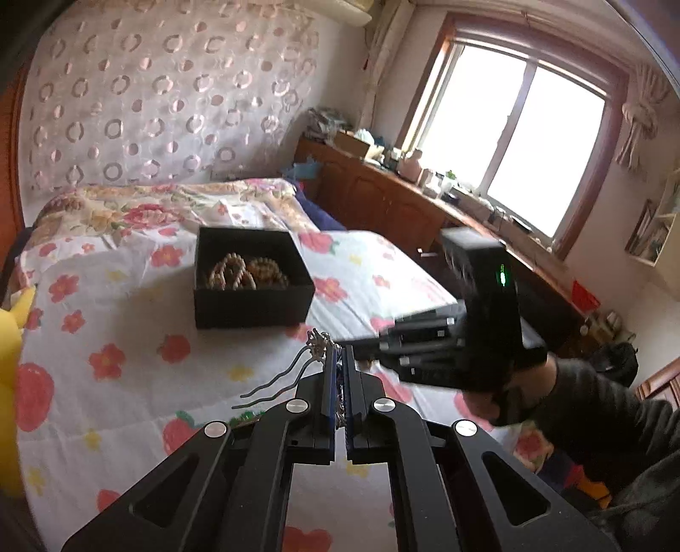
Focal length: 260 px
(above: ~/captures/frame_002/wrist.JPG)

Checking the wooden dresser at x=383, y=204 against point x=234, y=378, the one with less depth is point x=234, y=378.
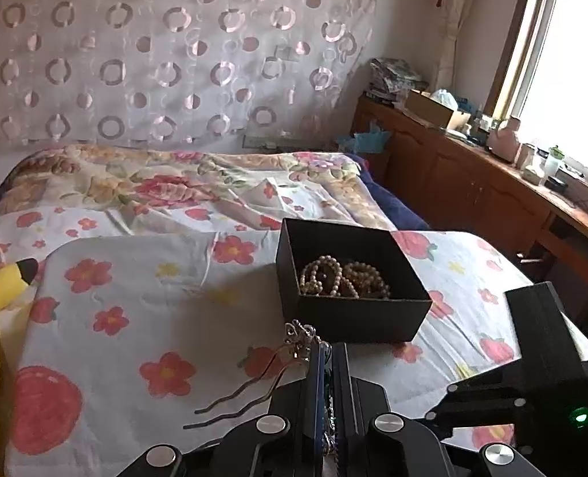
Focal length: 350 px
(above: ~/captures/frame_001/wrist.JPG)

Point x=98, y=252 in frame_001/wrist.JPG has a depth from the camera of 0.359m.
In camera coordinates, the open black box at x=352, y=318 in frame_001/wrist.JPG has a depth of 0.296m.
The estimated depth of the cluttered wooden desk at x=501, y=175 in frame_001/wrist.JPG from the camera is 1.390m.
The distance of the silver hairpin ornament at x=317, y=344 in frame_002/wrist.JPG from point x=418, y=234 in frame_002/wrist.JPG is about 1.464m.
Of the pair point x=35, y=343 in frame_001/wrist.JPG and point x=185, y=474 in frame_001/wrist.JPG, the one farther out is point x=35, y=343 in frame_001/wrist.JPG.
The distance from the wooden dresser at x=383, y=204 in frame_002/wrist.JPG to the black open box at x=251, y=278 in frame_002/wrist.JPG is 1.476m.
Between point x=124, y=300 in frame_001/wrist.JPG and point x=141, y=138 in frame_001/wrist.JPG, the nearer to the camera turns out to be point x=124, y=300 in frame_001/wrist.JPG.
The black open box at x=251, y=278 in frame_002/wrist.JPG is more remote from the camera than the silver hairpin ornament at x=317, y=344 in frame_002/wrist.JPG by 0.150m.
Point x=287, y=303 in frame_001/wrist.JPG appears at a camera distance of 0.316m.
